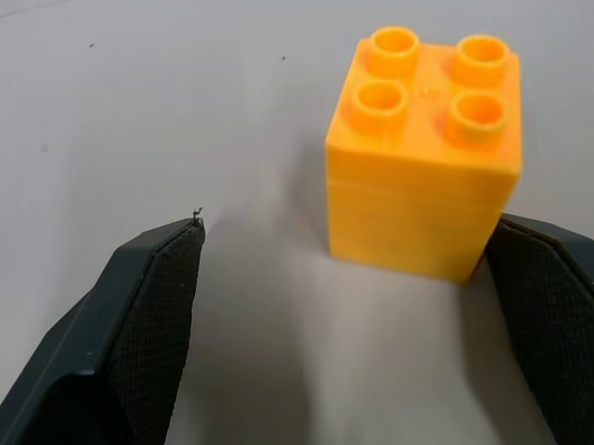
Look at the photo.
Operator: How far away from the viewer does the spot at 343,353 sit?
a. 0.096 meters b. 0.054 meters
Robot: a. 0.096 meters
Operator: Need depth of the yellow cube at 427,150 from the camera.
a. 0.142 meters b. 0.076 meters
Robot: b. 0.076 meters
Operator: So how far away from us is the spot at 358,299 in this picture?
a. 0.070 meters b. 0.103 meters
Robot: b. 0.103 meters
